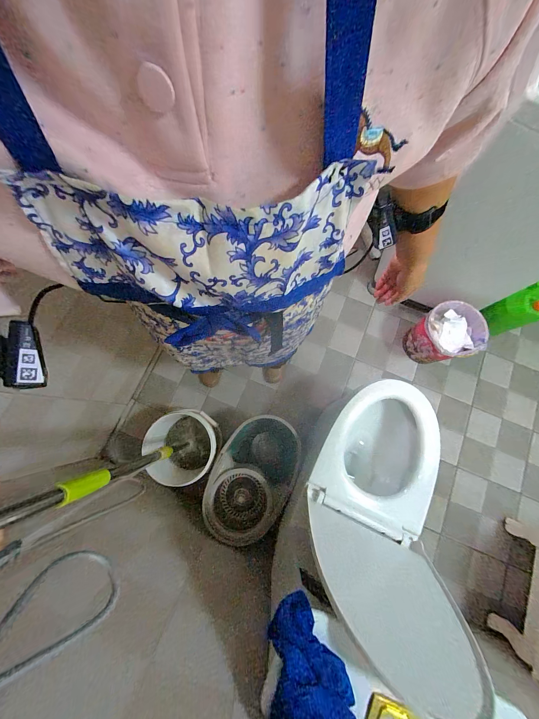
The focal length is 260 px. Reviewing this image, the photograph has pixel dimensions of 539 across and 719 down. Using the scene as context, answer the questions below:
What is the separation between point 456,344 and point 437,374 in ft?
1.067

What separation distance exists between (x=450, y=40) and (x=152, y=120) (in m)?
0.148

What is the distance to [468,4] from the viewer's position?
115 millimetres

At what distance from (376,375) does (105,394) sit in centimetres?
122.4

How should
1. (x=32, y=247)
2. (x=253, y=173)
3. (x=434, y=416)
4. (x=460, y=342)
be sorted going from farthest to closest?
(x=460, y=342) > (x=434, y=416) > (x=32, y=247) > (x=253, y=173)

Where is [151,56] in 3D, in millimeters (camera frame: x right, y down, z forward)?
(-45, -115, 99)

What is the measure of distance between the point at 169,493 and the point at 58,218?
990 mm

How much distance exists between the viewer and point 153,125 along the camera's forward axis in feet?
0.399

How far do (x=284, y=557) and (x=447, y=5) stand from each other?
3.365 ft

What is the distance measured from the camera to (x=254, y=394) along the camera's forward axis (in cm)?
123.1

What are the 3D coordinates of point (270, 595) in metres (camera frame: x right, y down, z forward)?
(0.003, 0.668, 0.738)

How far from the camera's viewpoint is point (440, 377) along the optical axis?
4.425 ft

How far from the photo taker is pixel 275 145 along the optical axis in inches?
5.51

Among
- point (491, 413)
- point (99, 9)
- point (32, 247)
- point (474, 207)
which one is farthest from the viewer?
point (491, 413)

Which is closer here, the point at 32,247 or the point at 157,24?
the point at 157,24

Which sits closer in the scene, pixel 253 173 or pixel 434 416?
pixel 253 173

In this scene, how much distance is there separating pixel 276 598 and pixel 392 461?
55.2 cm

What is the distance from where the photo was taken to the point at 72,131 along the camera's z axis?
126 millimetres

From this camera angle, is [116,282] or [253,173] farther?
[116,282]

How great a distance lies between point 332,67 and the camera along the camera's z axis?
10.8cm

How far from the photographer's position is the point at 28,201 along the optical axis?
0.455ft

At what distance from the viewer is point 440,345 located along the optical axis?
108.8 centimetres

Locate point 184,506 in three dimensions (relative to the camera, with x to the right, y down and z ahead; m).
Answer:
(-0.299, 0.518, 0.918)
